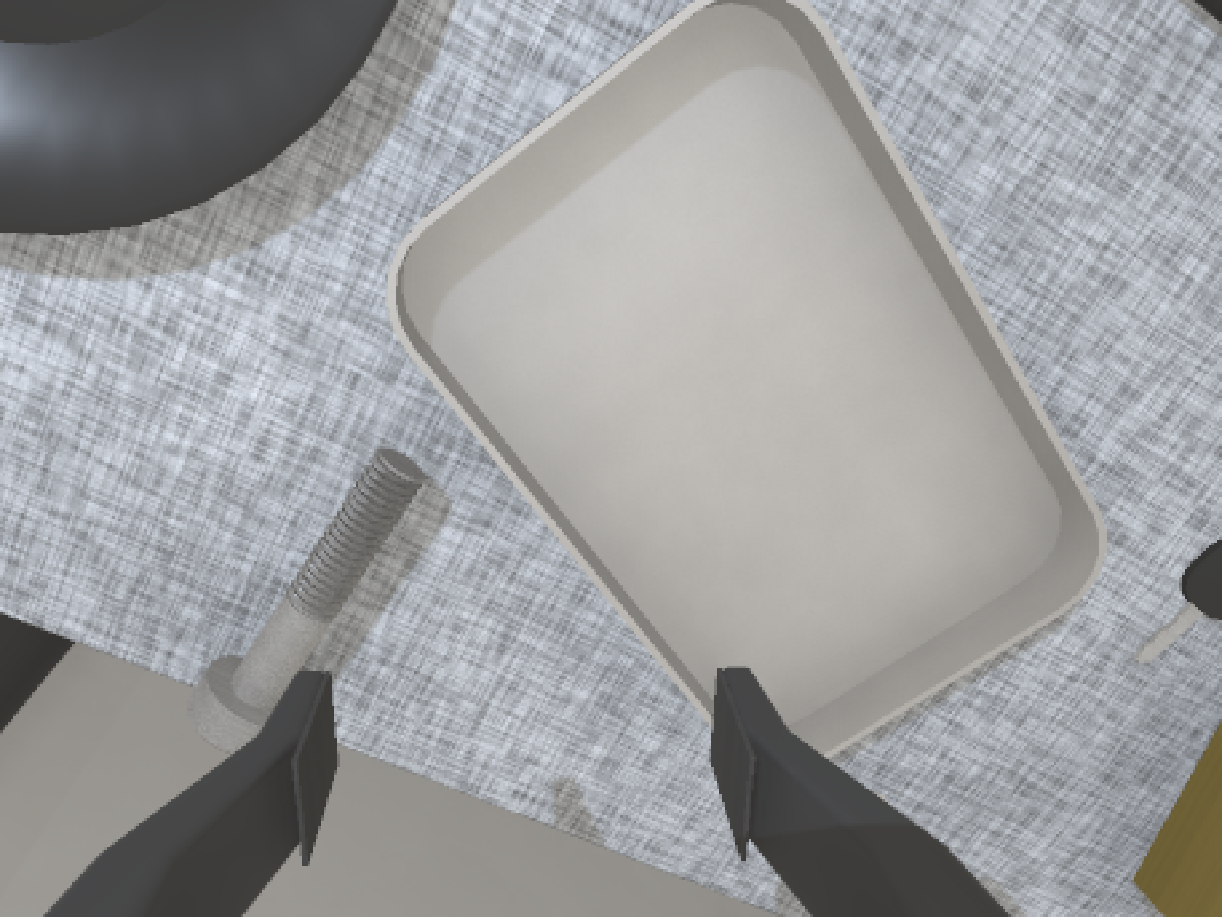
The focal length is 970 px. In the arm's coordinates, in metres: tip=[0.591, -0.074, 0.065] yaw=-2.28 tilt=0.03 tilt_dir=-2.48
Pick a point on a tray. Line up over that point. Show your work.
Tray: at (752, 378)
Where the gripper would land: (508, 470)
Gap right in the image: about 0.069 m
Gap up in the image: about 0.027 m
Image right, in the arm's axes = (cos(yaw), sin(yaw)) = (cos(-2.28), sin(-2.28)) = (-0.651, -0.759)
Image up, in the arm's axes = (-sin(yaw), cos(yaw)) = (0.759, -0.651)
Move = gap right * image right + gap up * image up = 0.069 * (-0.651, -0.759) + 0.027 * (0.759, -0.651) = (-0.024, -0.070) m
New position = tip + move = (0.591, -0.074) + (-0.024, -0.070) = (0.567, -0.144) m
Distance to move = sqrt((-0.024)^2 + (-0.070)^2) = 0.074 m
Already lined up (within 0.02 m)? 0.074 >= 0.02, so no
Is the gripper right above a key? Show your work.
Key: at (1199, 600)
Where the gripper would land: (508, 470)
Gap right in the image: about 0.218 m
Gap up in the image: about -0.045 m
Image right, in the arm's axes = (cos(yaw), sin(yaw)) = (cos(-2.28), sin(-2.28)) = (-0.651, -0.759)
Image up, in the arm's axes = (-sin(yaw), cos(yaw)) = (0.759, -0.651)
Move = gap right * image right + gap up * image up = 0.218 * (-0.651, -0.759) + (-0.045) * (0.759, -0.651) = (-0.176, -0.136) m
New position = tip + move = (0.591, -0.074) + (-0.176, -0.136) = (0.415, -0.210) m
Distance to move = sqrt((-0.176)^2 + (-0.136)^2) = 0.222 m
Lined up (within 0.02 m)? 0.222 >= 0.02, so no
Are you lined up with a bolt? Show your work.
Bolt: at (306, 608)
Where the gripper would land: (508, 470)
Gap right in the image: about -0.058 m
Gap up in the image: about -0.032 m
Image right, in the arm's axes = (cos(yaw), sin(yaw)) = (cos(-2.28), sin(-2.28)) = (-0.651, -0.759)
Image up, in the arm's axes = (-sin(yaw), cos(yaw)) = (0.759, -0.651)
Move = gap right * image right + gap up * image up = -0.058 * (-0.651, -0.759) + (-0.032) * (0.759, -0.651) = (0.013, 0.065) m
New position = tip + move = (0.591, -0.074) + (0.013, 0.065) = (0.604, -0.009) m
Distance to move = sqrt(0.013^2 + 0.065^2) = 0.066 m
Lined up (within 0.02 m)? 0.066 >= 0.02, so no
